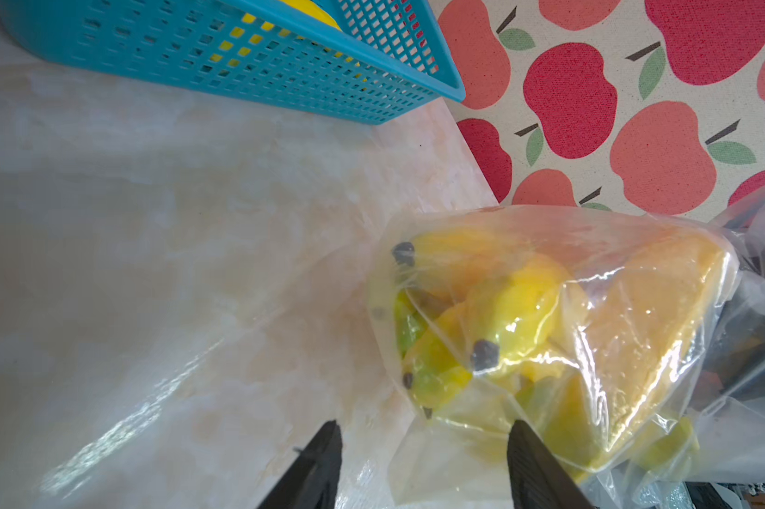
My fingers vs the blue basket seen at (175,36): how far apart, left to right? Give it in centimetres. -> 13.7 centimeters left.
Quick check: fingertips to the blue basket seen at (175,36), along the approach axis, how far? Give it in centimetres. -> ~13.9 centimeters.
